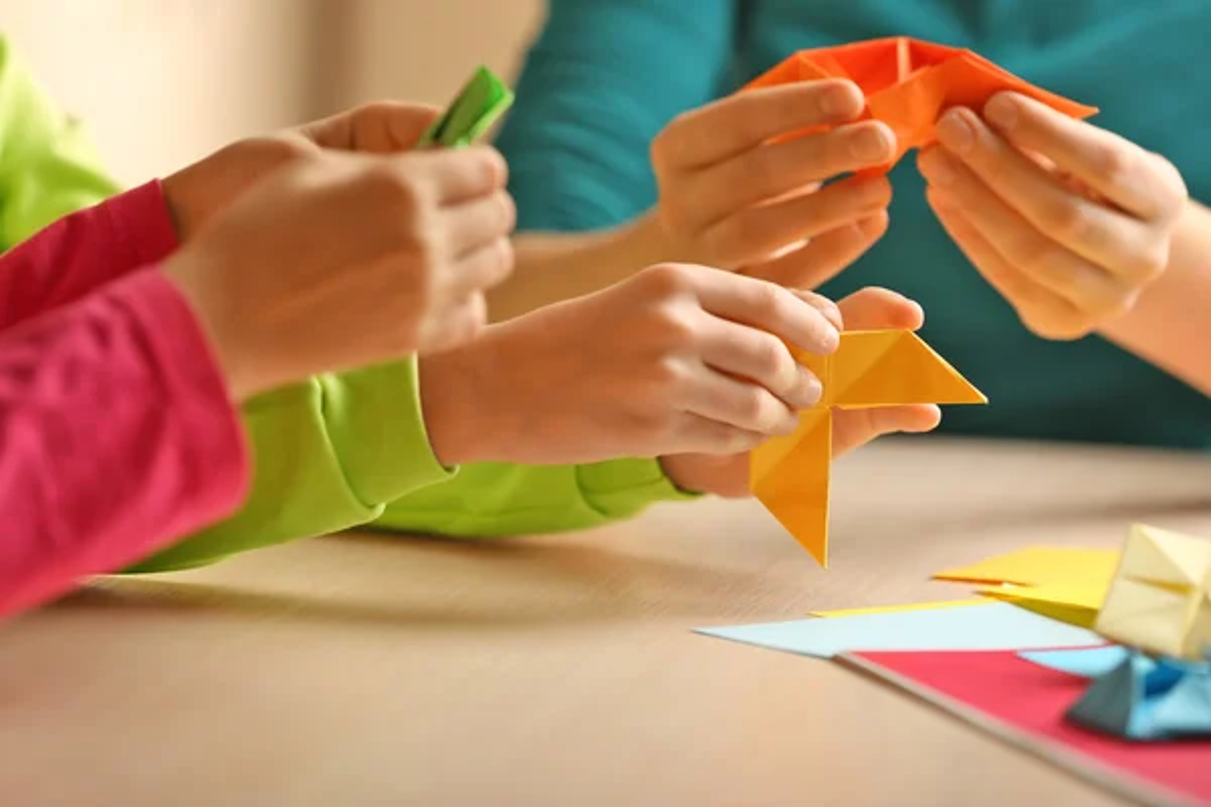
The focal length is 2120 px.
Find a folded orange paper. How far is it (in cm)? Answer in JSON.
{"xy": [911, 85], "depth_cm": 88.2}
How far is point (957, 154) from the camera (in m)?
0.911
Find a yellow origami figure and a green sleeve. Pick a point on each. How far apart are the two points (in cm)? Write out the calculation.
Yellow origami figure: at (846, 390), depth ≈ 79.0 cm
Green sleeve: at (323, 460), depth ≈ 78.8 cm
Difference in the image plane ≈ 19.6 cm
Depth difference = 79.0 − 78.8 = 0.2 cm
Straight-line distance = √(difference in the image plane² + depth difference²) = √(19.6² + 0.2²) = 19.6 cm
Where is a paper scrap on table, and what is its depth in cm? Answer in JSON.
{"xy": [913, 632], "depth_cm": 74.5}
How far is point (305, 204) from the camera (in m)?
0.612
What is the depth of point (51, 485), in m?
0.588
